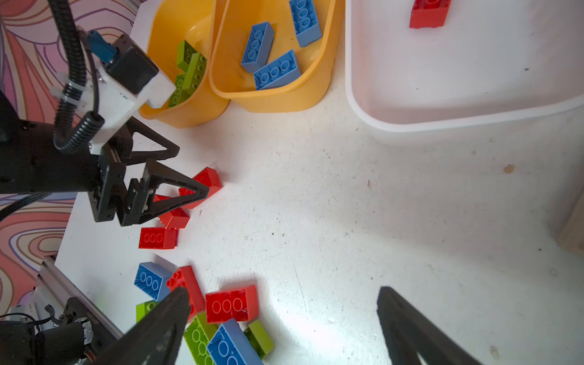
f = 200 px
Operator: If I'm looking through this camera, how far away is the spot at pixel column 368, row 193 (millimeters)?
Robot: The depth is 218 millimeters.
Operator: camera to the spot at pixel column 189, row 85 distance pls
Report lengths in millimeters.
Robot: It's about 343 millimeters away.
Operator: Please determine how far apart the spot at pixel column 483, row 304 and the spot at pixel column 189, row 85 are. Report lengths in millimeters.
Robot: Somewhere around 436 millimeters.
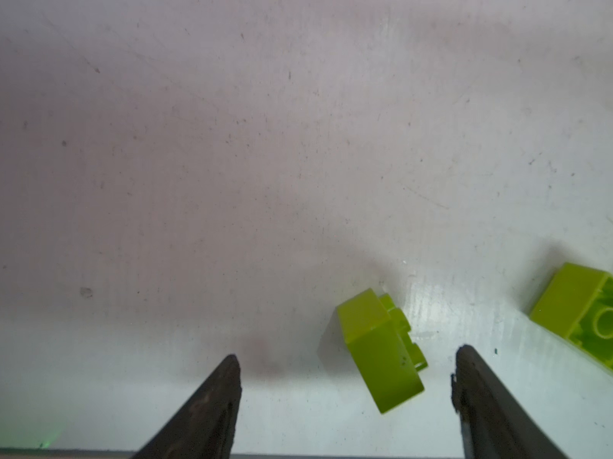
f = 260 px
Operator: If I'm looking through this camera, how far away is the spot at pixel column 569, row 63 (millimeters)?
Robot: The depth is 106 millimeters.
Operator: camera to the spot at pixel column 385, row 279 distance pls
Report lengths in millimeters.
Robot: It's about 119 millimeters away.
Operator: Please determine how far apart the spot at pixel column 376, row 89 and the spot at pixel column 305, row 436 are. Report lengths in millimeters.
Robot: Somewhere around 158 millimeters.
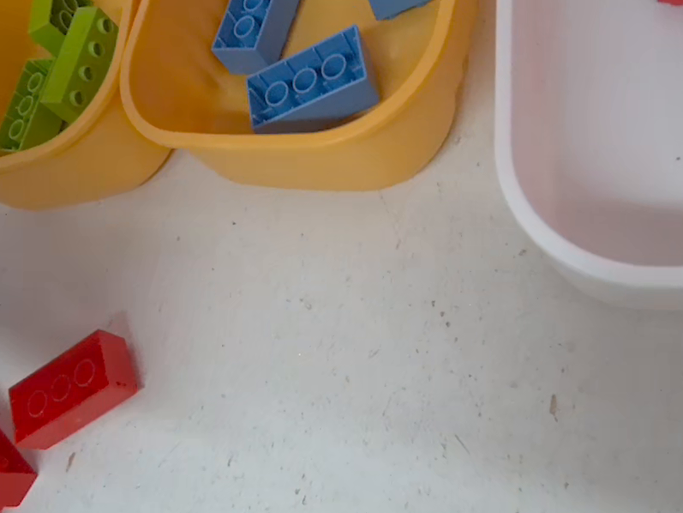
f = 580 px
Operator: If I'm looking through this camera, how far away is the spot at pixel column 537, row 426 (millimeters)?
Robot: The depth is 221 millimeters.
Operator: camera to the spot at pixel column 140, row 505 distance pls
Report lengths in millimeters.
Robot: It's about 278 millimeters away.
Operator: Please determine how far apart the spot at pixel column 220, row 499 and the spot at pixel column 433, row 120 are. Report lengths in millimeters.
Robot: Somewhere around 186 millimeters.
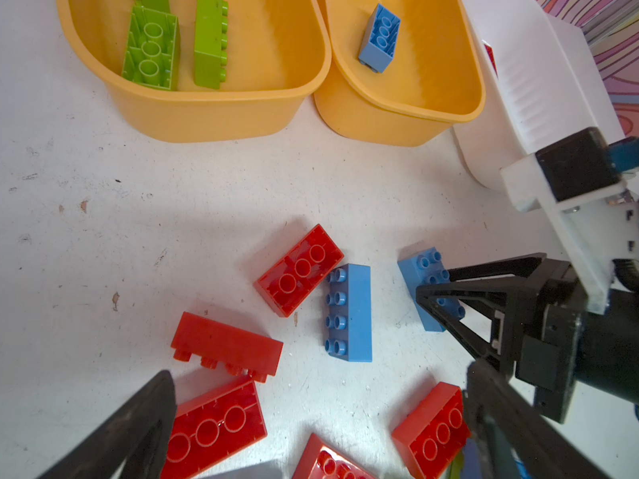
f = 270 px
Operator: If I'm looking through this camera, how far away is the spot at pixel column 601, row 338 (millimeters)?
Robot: The depth is 162 millimeters.
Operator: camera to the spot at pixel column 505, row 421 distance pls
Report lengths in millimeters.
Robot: It's about 77 millimeters away.
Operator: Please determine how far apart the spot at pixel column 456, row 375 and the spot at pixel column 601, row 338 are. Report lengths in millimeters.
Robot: Somewhere around 119 millimeters.
